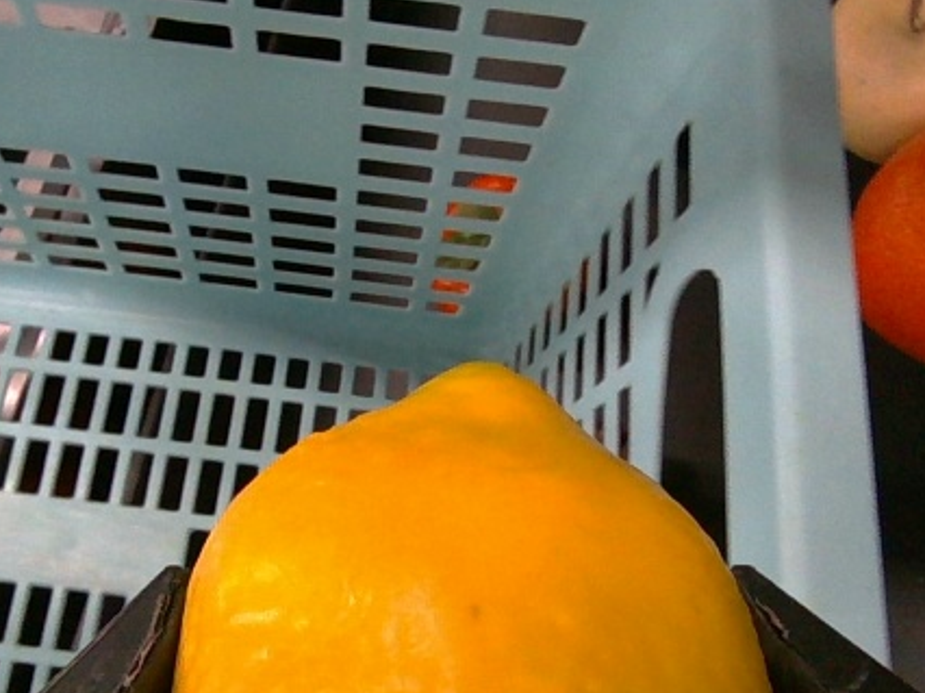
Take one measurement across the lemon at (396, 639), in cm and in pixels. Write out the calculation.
Actual size ≈ 5.4 cm
Edge pixels: (181, 639), (756, 639)
Size in pixels = 756 - 181 = 575 px
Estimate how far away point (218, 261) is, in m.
0.326
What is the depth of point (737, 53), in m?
0.188
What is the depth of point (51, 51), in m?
0.234
